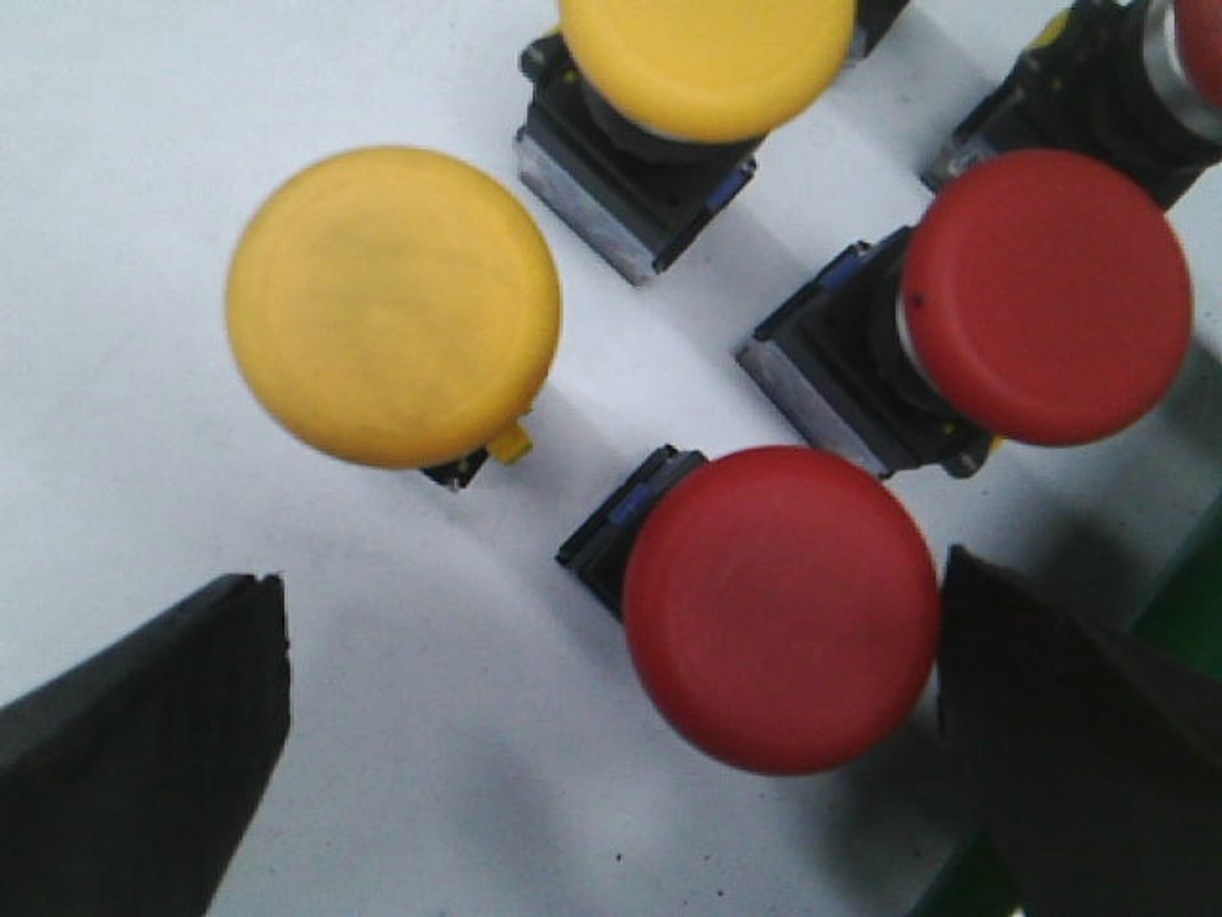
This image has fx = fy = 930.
In the picture, if the red button located at <783, 612> slid a little to the right, would the sideways gap between the red button located at <783, 612> and the yellow button located at <396, 285> widen?
yes

Measuring in pixels up from the bottom edge of the photo, is the yellow button located at <396, 285> at a lesser height than the red button located at <783, 612>?
no

Does nudging the yellow button located at <396, 285> on its right side, as the camera sees it, move it farther or closer, relative to the red button located at <783, 612>?
farther

